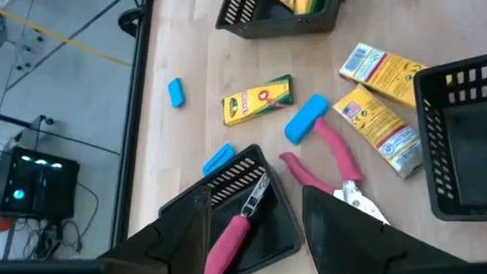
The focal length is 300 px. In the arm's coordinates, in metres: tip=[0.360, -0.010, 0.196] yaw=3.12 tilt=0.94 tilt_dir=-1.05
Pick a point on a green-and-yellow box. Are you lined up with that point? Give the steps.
Green-and-yellow box: at (258, 99)
Spot straight below the gripper: (375, 241)
Gap right in the image: about -0.100 m
Gap up in the image: about 0.175 m
Image right, in the arm's axes = (cos(yaw), sin(yaw)) = (cos(3.12), sin(3.12)) = (-1.000, 0.022)
Image up, in the arm's axes = (-sin(yaw), cos(yaw)) = (-0.022, -1.000)
Move = gap right * image right + gap up * image up = -0.100 * (-1.000, 0.022) + 0.175 * (-0.022, -1.000) = (0.096, -0.177) m
New position = tip + move = (0.360, -0.010) + (0.096, -0.177) = (0.456, -0.187) m
Length of the move = sqrt(0.096^2 + (-0.177)^2) = 0.201 m
Lined up (within 0.02 m)? 0.201 >= 0.02, so no
